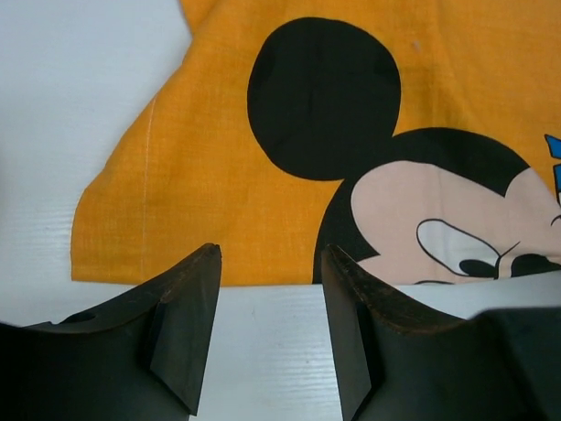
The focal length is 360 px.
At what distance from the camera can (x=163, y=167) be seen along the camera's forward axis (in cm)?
26.5

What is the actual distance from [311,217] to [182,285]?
0.197 m

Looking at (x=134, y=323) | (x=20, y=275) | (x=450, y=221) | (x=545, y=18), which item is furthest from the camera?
(x=545, y=18)

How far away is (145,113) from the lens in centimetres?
25.6

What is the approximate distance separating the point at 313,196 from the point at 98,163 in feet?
0.538

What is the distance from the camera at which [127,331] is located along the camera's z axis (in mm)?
64

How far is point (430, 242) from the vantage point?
30.6 centimetres

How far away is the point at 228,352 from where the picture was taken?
10.17 inches

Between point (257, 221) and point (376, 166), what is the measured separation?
113 millimetres

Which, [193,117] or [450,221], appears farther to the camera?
[450,221]

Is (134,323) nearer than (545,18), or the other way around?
(134,323)

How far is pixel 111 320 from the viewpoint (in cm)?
7.3

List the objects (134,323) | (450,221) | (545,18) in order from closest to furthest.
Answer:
(134,323) → (450,221) → (545,18)

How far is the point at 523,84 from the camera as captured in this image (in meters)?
0.341

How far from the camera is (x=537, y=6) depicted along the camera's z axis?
1.201 ft

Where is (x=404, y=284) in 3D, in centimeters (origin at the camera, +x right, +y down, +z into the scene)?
(10.4, 6.1, 29.6)

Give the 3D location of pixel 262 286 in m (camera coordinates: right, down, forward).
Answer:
(-0.014, 0.058, 0.272)

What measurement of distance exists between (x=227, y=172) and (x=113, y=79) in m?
0.112

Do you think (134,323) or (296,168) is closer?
(134,323)

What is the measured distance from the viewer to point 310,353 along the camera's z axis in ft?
0.886

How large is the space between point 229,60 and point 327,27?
0.314ft

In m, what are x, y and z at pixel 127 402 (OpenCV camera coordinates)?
(-0.028, 0.035, 0.065)

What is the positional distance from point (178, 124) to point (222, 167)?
0.046 m
